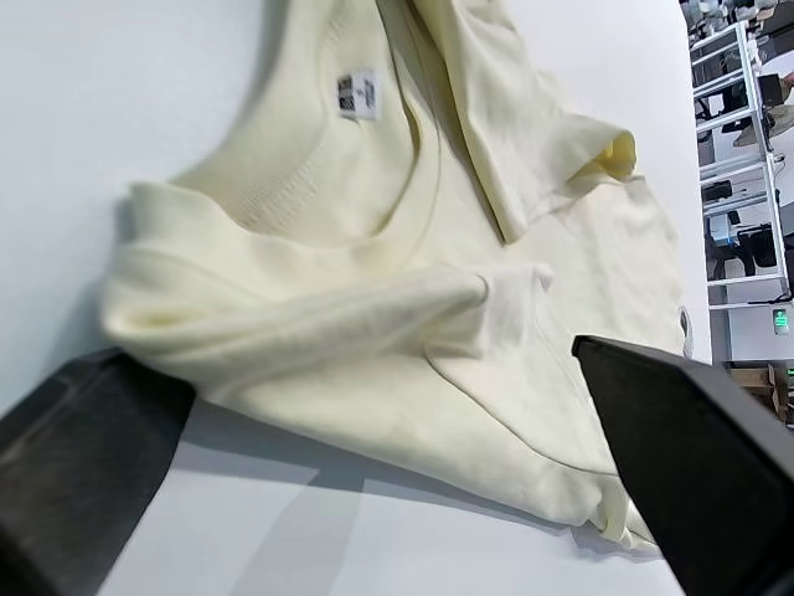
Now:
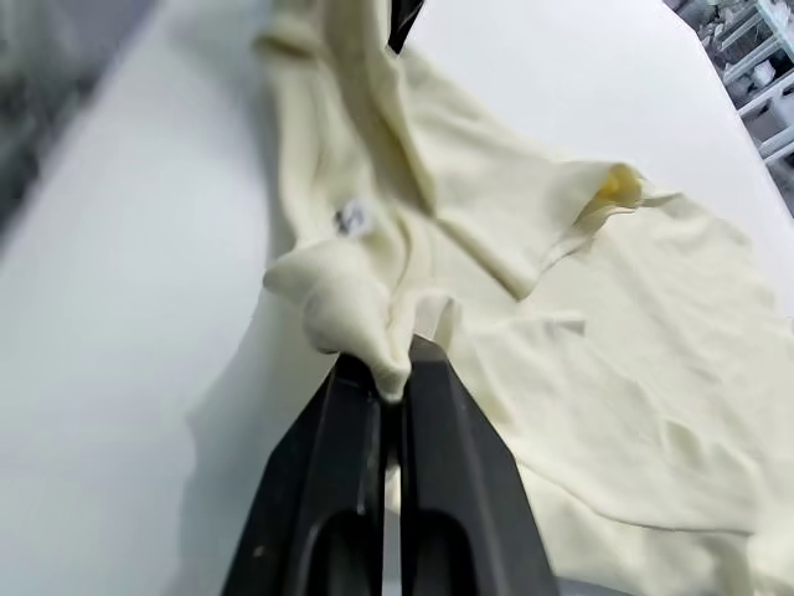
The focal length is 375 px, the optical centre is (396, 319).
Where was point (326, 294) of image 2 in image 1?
moved
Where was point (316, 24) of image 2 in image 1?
out of view
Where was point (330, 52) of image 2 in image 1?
out of view
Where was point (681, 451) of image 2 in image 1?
hidden
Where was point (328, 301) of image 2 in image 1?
moved
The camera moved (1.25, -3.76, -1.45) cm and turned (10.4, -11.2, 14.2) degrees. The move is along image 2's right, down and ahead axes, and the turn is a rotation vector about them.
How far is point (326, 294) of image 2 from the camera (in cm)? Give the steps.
Same point in image 1: it moved, so can't triangulate
Depth by eye: about 8.1 cm
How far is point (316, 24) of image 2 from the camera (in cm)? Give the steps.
Same point in image 1: out of view, so can't triangulate
Depth by eye: about 16.1 cm
